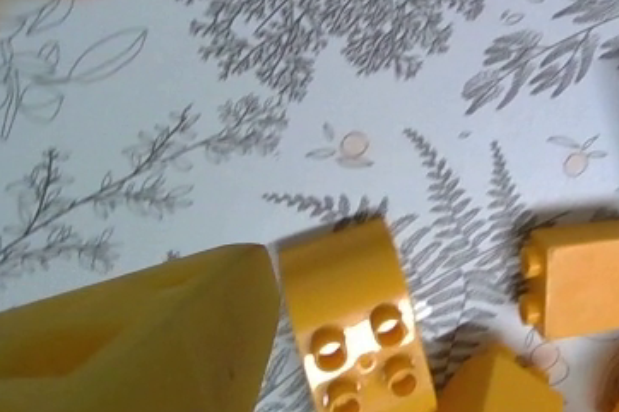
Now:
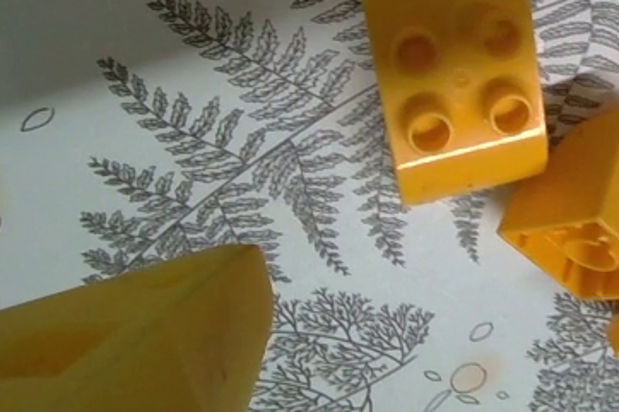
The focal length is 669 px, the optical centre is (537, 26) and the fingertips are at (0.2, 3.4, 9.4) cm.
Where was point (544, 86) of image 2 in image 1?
[434, 340]
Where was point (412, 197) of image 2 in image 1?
out of view
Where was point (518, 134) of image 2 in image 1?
[411, 394]
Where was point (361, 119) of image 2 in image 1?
[298, 390]
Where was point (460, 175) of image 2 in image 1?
out of view
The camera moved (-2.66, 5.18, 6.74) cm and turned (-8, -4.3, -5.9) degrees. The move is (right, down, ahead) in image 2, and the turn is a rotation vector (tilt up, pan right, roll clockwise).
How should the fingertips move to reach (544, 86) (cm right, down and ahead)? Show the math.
Same point in image 1: (434, 340)
Lens distortion: small
Without the rotation = (434, 340) rotated by (8, 4.3, 5.9) degrees = (464, 221)
Shift in y = 221 - 86 = 135 px
Pixels from centre = 221 - 26 = 195 px
Depth = (focal length * move down - pixels from centre * move ahead) / shift = (669 * 5.18 - 195 * 6.74) / 135 = (3465.42 - 1314.3) / 135 = 2151.12 / 135 = 15.9 cm
Right of the camera = (x - centre x) * depth / focal length = (544 - 537) * 15.9 / 669 = 0.2 cm
Down from the camera = (y - centre y) * depth / focal length = (86 - 26) * 15.9 / 669 = 1.4 cm
From the fingertips = (right, down, depth) - fingertips = (0.2, 1.4, 15.9) - (0.2, 3.4, 9.4) = (0.0, -2.0, 6.5) cm
Between the fingers? no
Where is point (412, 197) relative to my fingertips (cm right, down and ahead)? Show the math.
Same point in image 1: out of view, so can't triangulate
Depth ≈ 13.7 cm
Right of the camera = (x - centre x) * depth / focal length = (412 - 537) * 13.7 / 669 = -2.6 cm
Down from the camera = (y - centre y) * depth / focal length = (197 - 26) * 13.7 / 669 = 3.5 cm
From the fingertips = (right, down, depth) - fingertips = (-2.6, 3.5, 13.7) - (0.2, 3.4, 9.4) = (-2.8, 0.1, 4.3) cm
Between the fingers? no
